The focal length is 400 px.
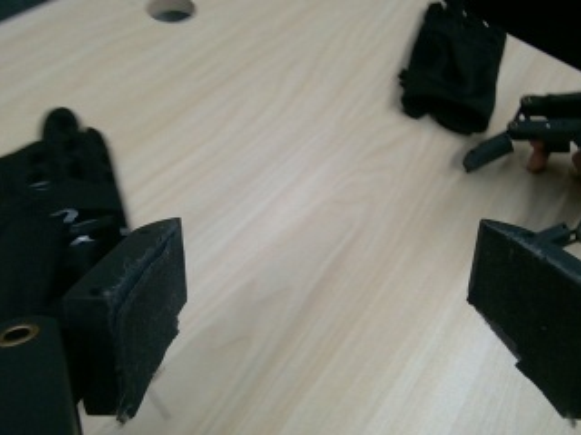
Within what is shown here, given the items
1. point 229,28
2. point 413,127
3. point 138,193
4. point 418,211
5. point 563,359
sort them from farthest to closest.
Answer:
point 229,28 → point 413,127 → point 418,211 → point 138,193 → point 563,359

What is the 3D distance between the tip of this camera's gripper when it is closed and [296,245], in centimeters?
17.3

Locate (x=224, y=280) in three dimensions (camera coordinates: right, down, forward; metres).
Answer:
(-0.044, 0.042, 0.265)

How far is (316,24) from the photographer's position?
421mm

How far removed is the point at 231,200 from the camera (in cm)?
29.8

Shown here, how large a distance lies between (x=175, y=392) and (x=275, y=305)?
79mm

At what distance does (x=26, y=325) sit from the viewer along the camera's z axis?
6.4cm

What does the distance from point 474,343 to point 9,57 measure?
0.438 meters

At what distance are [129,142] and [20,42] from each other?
154 millimetres

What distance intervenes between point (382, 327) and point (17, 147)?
0.976 ft

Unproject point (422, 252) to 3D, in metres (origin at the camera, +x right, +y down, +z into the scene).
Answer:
(0.099, 0.027, 0.296)

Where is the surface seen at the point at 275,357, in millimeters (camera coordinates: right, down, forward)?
(-10, 88, 245)

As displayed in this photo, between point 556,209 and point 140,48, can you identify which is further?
point 140,48

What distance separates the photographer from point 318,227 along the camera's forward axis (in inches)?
11.66

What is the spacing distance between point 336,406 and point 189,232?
0.491 feet

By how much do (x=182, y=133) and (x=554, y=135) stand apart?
11.47 inches

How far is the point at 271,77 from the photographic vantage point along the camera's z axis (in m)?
0.372

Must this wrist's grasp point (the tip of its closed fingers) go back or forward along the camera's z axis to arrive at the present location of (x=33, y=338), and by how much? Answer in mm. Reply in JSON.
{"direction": "back", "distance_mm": 52}

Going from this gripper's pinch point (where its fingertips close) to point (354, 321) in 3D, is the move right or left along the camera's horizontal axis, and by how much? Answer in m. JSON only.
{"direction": "right", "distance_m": 0.032}

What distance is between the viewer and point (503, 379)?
255 millimetres

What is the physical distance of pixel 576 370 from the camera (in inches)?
2.68

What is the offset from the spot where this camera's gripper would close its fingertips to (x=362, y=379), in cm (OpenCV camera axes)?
(3.4, 9.4, 13.1)

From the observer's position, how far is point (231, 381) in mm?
235

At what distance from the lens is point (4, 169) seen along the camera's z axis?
0.268m

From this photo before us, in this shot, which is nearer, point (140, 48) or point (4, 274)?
point (4, 274)

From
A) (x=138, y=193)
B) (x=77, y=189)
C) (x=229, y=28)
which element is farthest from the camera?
(x=229, y=28)

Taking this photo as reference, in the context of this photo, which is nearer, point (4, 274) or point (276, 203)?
point (4, 274)
